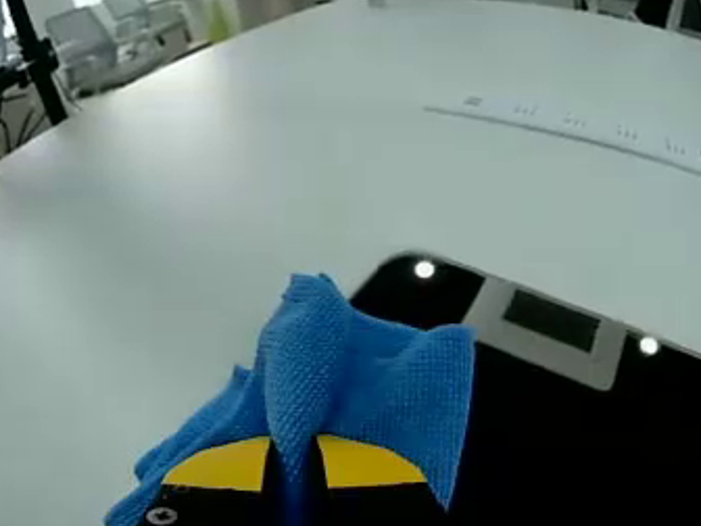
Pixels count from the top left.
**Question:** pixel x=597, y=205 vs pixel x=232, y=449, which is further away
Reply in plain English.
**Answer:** Farther: pixel x=597, y=205

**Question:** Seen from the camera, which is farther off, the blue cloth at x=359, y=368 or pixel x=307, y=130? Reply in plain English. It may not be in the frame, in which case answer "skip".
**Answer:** It would be pixel x=307, y=130.

